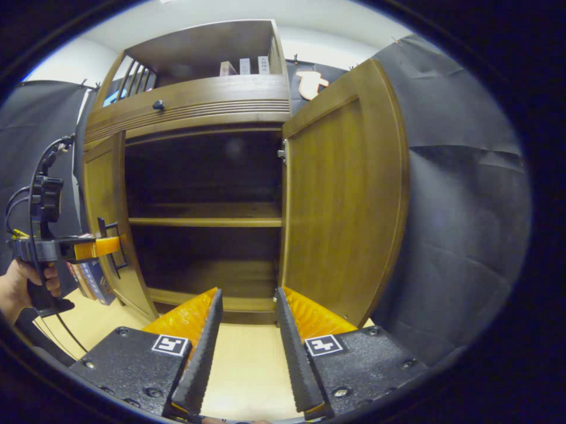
Question: Which of the surface at (335, 172) and the wooden shoe cabinet located at (201, 98) is at the greater distance from the camera?
Answer: The wooden shoe cabinet located at (201, 98)

Question: Give a pixel on a wooden shelf, and its distance along the optical axis in centimeters.
Answer: (206, 221), 37.9 cm

Question: What's the distance from my viewpoint to the surface at (191, 328)?
Answer: 7.5 cm

Question: What's the camera's distance to the surface at (271, 109)?
Answer: 32.4 cm

